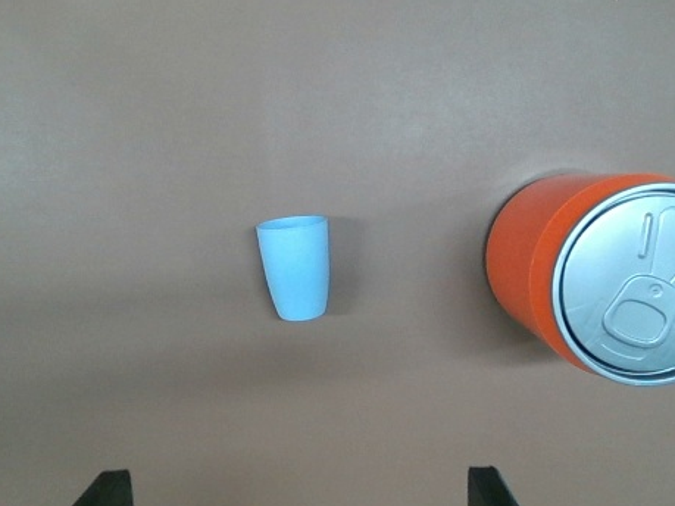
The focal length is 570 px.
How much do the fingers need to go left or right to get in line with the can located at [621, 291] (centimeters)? Right 23.9 cm.
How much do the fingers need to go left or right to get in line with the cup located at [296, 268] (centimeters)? Left 3.0 cm.
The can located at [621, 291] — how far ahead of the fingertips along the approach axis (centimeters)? 28.8 cm.
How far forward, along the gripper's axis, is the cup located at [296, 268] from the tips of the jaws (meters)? 0.441 m.
